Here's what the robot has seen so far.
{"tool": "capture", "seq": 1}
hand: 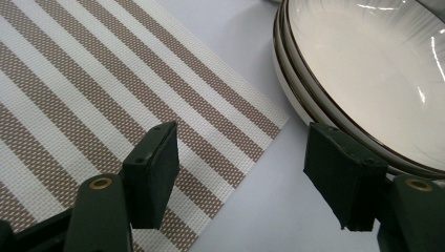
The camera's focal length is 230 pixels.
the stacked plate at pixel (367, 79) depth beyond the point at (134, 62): 4.5 cm.
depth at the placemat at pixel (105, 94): 14.4 cm.
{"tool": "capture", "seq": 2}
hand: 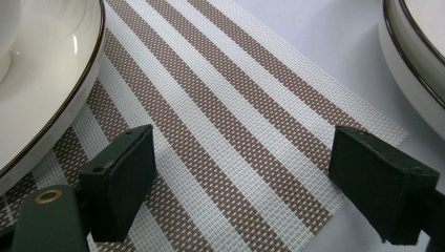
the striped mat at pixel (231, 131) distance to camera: 11.1 cm.
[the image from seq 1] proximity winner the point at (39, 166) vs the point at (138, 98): The point at (39, 166).
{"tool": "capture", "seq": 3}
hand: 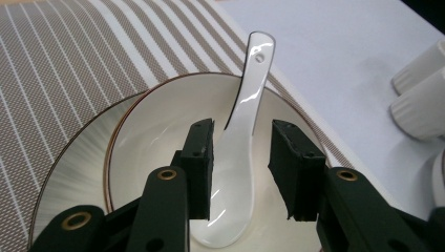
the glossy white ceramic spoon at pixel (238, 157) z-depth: 15.5 cm.
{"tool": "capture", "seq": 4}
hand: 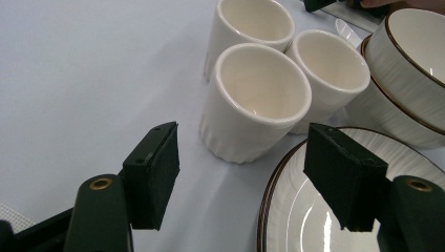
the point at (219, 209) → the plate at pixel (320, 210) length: 7.5 cm.
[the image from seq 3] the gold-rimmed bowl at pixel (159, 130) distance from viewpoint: 14.3 cm.
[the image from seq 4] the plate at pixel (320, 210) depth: 16.8 cm.
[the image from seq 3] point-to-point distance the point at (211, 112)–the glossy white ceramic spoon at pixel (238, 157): 3.7 cm.
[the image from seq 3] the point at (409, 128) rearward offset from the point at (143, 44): 3.6 cm.
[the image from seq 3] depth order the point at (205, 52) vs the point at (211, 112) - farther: The point at (205, 52).
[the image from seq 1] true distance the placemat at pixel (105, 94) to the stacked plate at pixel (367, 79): 21.5 cm.
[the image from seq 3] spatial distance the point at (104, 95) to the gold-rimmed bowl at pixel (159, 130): 8.2 cm.
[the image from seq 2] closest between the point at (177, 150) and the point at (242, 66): The point at (177, 150).
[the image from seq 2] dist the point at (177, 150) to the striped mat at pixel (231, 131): 2.7 cm.
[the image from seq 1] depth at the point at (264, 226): 13.6 cm.
